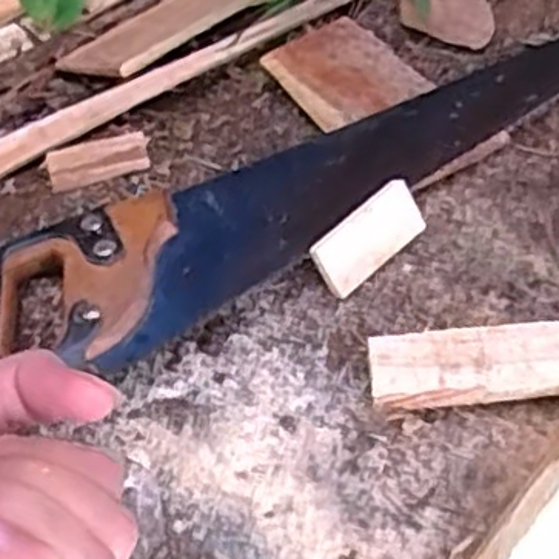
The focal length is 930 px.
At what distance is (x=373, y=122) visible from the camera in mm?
641

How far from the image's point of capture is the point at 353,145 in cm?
62.2

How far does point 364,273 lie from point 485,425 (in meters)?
0.114

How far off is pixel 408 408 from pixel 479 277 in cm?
10.1

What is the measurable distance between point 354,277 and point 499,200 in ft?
0.377

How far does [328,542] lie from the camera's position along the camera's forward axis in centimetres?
47.4

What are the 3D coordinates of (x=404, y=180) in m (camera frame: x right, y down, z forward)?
(0.076, -0.060, 0.574)

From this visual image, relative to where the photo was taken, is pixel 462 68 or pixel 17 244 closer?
pixel 17 244

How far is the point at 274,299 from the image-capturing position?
56.7 centimetres

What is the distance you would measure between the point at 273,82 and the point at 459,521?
378mm

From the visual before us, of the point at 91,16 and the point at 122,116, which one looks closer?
the point at 122,116

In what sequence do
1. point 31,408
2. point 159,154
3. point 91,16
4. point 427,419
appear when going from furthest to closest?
point 91,16 > point 159,154 > point 427,419 > point 31,408

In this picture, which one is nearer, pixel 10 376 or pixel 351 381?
pixel 10 376

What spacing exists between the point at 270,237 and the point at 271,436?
0.410ft

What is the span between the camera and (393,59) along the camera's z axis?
2.260 ft

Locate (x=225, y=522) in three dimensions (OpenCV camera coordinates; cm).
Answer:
(-2.9, 12.9, 49.1)

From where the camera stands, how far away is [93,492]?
0.253 metres

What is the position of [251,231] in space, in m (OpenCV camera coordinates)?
(-0.017, -0.029, 0.574)

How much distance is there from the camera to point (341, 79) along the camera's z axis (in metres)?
0.680

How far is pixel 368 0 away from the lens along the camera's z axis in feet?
2.529

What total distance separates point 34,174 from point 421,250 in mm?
280

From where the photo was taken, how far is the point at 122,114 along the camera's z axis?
71.6 cm

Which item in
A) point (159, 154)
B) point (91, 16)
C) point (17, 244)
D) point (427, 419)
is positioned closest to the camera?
point (427, 419)
